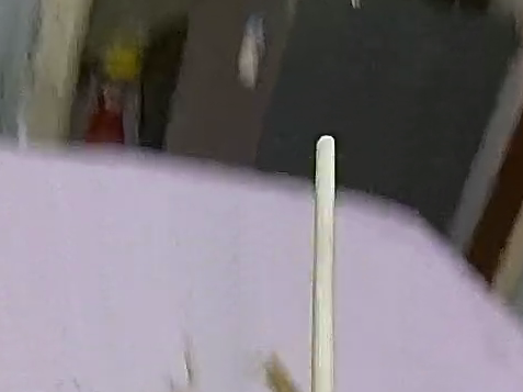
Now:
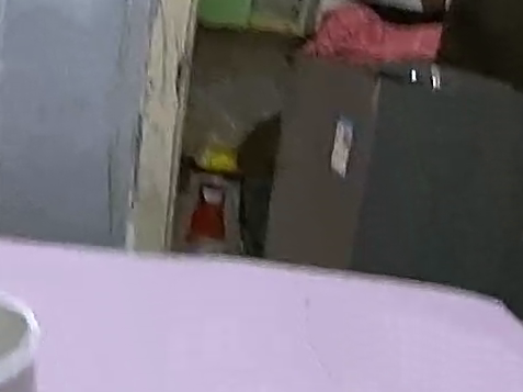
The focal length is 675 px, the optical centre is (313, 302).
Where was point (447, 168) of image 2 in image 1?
[361, 81]
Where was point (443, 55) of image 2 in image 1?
out of view
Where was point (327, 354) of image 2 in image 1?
[232, 265]
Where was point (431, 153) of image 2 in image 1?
[345, 64]
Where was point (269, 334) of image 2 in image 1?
[167, 240]
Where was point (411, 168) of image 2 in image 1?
[323, 78]
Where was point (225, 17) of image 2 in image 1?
out of view
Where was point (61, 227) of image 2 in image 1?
out of view
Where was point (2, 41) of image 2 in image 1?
out of view
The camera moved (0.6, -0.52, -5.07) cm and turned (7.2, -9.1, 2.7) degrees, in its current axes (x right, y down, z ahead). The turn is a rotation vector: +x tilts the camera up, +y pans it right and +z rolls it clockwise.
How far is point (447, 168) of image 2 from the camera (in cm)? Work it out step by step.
Same point in image 1: (361, 81)
Lens distortion: too large to triangulate
Depth ≈ 120.0 cm
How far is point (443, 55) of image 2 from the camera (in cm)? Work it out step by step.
Same point in image 1: out of view, so can't triangulate
Depth ≈ 160.3 cm
